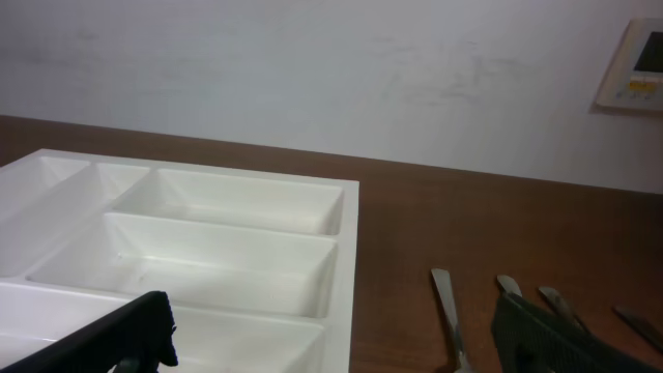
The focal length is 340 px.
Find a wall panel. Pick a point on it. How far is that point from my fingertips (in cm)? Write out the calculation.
Where the fingertips would meet: at (327, 308), depth ≈ 9.5 cm
Wall panel: at (633, 63), depth ≈ 48.7 cm
Ahead = object depth − fingertip depth = 48.7 − 9.5 = 39.2 cm
Right of the fingertips ≈ 44.6 cm
Down from the fingertips ≈ -21.2 cm
Straight-line distance = √(ahead² + right² + down²) = √(39.2² + 44.6² + (-21.2)²) = 63.0 cm
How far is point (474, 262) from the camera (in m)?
0.386
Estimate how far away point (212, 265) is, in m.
0.347
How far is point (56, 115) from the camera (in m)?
0.682
